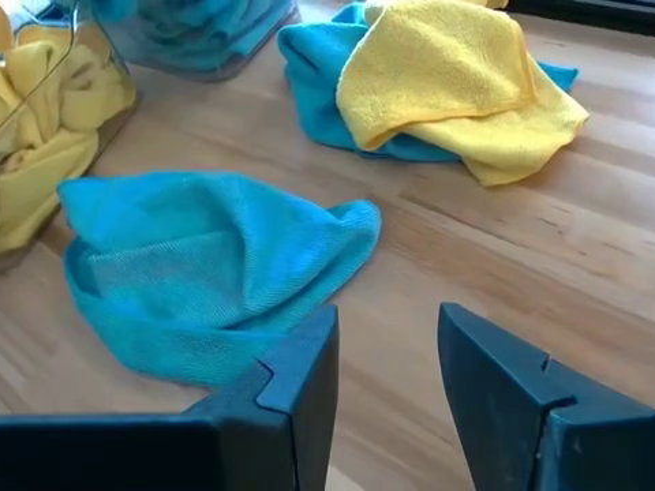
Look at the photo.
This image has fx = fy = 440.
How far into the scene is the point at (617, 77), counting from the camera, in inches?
Its depth is about 13.2 in.
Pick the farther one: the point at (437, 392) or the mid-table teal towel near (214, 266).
The mid-table teal towel near (214, 266) is further away.
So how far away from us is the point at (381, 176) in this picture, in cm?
Close to 34.3 cm.
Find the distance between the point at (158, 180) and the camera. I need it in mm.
Depth: 355 mm.
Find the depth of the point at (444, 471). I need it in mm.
Depth: 232 mm.
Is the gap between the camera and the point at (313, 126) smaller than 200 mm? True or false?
False
